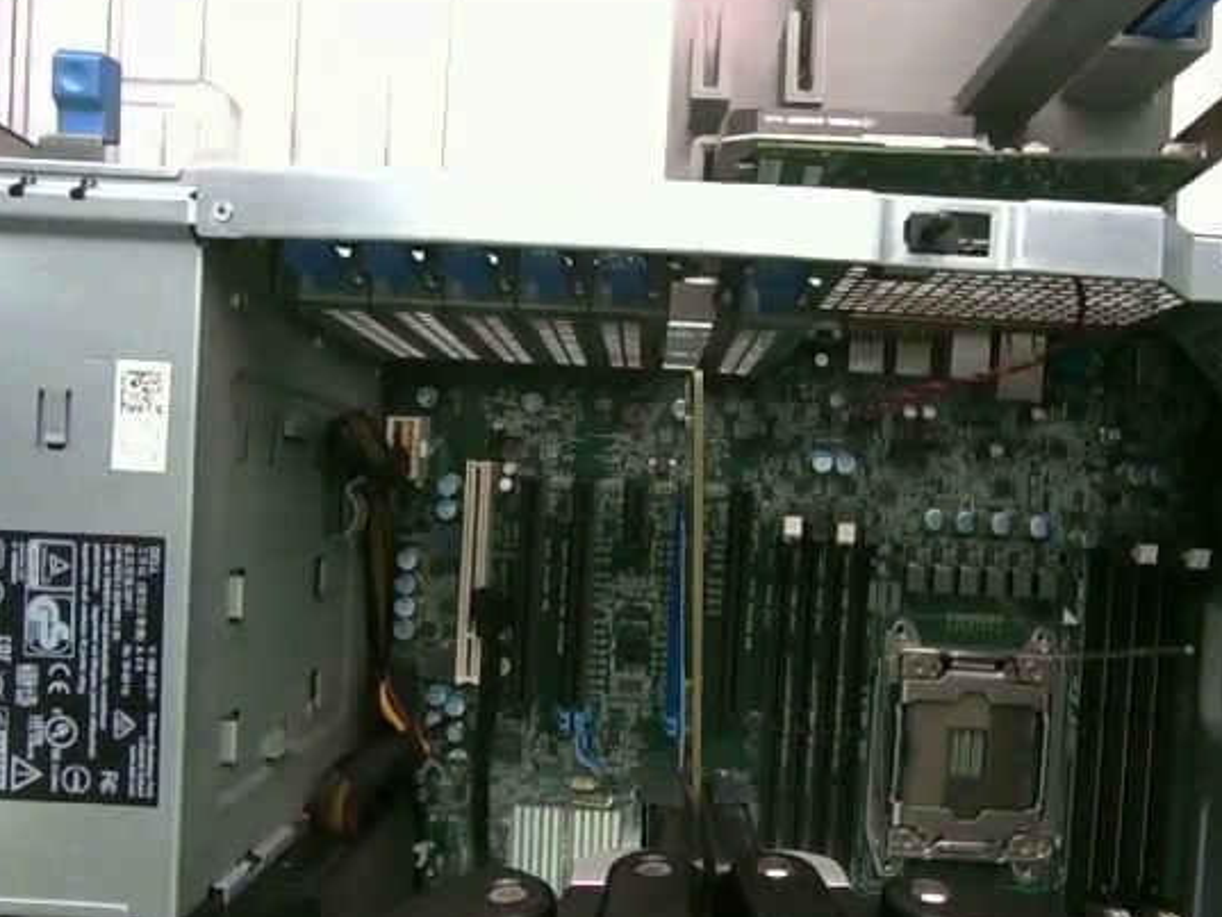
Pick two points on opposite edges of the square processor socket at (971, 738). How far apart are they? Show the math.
Physical span ≈ 8.2 cm
Opposite edges: (967, 859), (975, 652)
Apparent span = sqrt((975 - 967)^2 + (859 - 652)^2) = 207 px
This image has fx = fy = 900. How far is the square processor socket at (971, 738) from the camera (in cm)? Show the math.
Distance from the camera = focal length * physical span / apparent span = 900 * 8.2 / 207 = 35.7 cm
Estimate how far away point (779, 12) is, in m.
0.362
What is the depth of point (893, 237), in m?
0.204
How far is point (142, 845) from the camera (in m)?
0.211
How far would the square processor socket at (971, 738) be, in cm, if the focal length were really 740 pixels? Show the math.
Distance from the camera = focal length * physical span / apparent span = 740 * 8.2 / 207 = 29.3 cm
